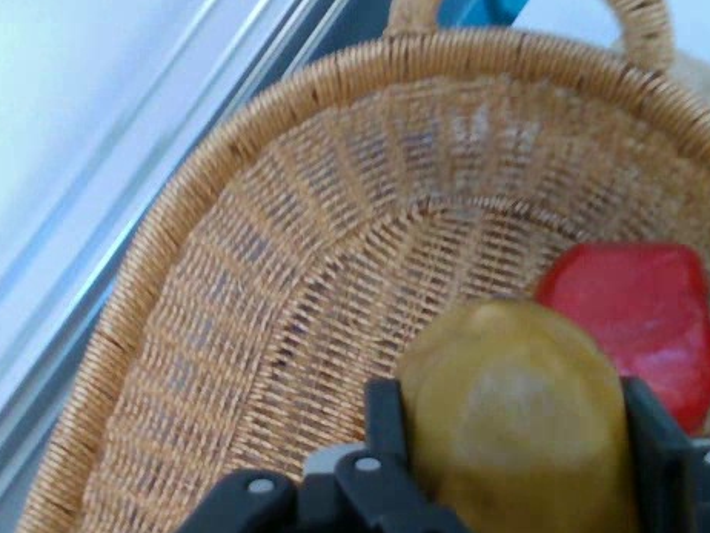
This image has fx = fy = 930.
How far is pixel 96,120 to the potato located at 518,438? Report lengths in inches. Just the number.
16
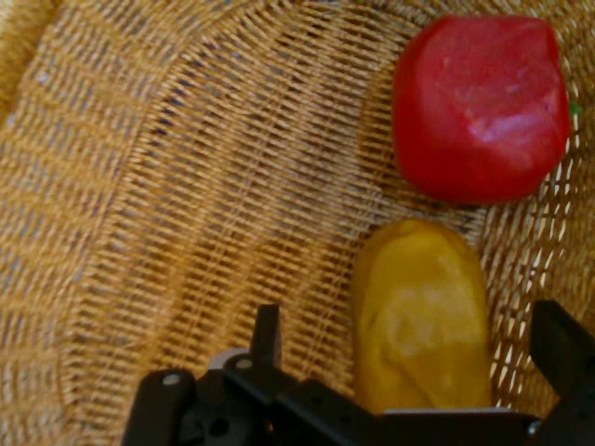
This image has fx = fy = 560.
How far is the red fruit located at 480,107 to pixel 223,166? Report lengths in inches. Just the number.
5
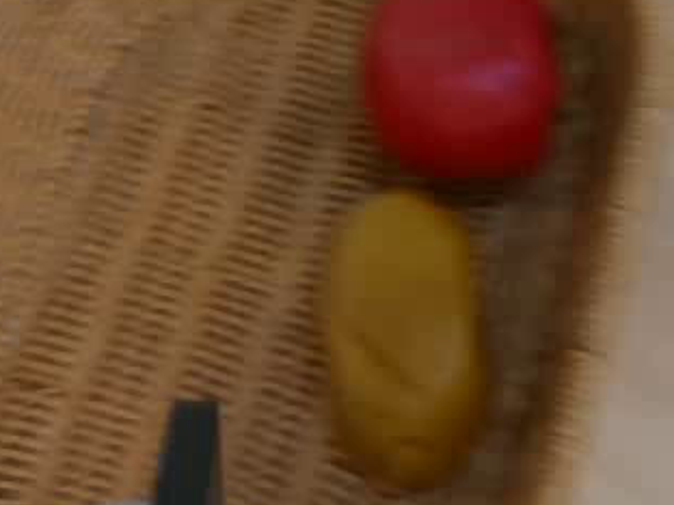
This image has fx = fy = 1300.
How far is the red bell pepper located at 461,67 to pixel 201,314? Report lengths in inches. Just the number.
5
